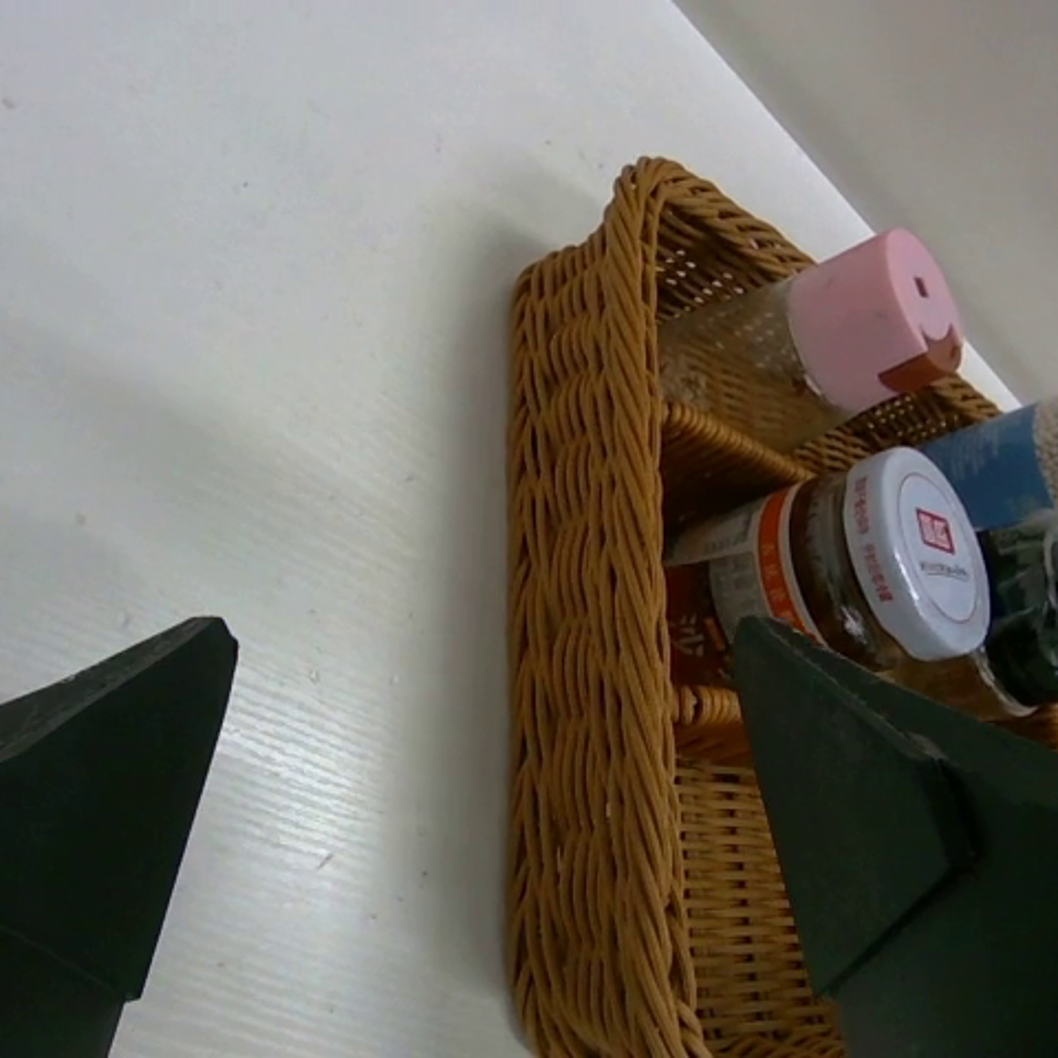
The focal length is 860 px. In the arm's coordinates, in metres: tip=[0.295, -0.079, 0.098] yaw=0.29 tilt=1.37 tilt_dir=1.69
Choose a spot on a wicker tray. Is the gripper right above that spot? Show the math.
Wicker tray: at (651, 942)
Going straight down, the gripper lands at: (258, 722)
Offset right in the picture ~ 0.072 m
Offset up in the picture ~ -0.049 m
Picture right, in the arm's axes = (cos(yaw), sin(yaw)) = (cos(0.29), sin(0.29)) = (0.958, 0.286)
Picture up, in the arm's axes = (-sin(yaw), cos(yaw)) = (-0.286, 0.958)
Move = offset right * picture right + offset up * picture up = 0.072 * (0.958, 0.286) + (-0.049) * (-0.286, 0.958) = (0.083, -0.026) m
Target = tip + move = (0.295, -0.079) + (0.083, -0.026) = (0.378, -0.105) m
Distance to move = sqrt(0.083**2 + (-0.026)**2) = 0.087 m
Lined up (within 0.02 m)? 0.087 >= 0.02, so no
